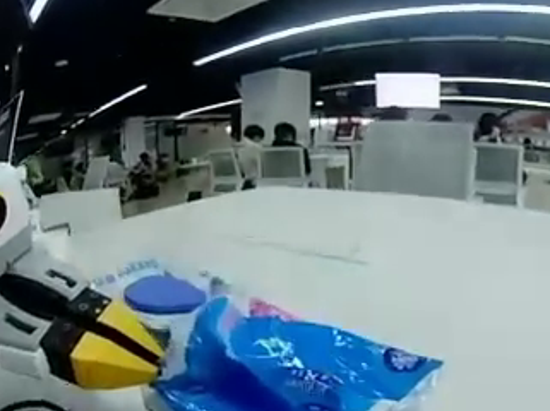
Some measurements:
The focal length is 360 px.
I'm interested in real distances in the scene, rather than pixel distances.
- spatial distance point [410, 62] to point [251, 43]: 7.7 feet
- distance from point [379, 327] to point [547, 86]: 20.1 feet
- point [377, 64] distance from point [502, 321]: 18.3 feet
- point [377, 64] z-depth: 17.0 feet
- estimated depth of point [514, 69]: 14.8 feet
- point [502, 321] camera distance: 0.9 feet
